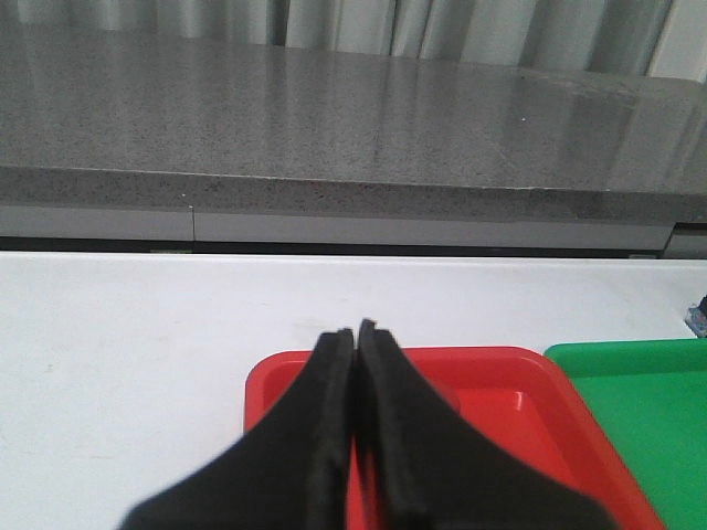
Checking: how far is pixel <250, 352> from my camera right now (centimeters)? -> approx. 48.4 centimeters
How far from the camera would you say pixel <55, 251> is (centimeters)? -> approx. 57.9 centimeters
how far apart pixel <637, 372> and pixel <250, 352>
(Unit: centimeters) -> approx. 37.4 centimeters
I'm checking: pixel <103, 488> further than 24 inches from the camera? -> nope
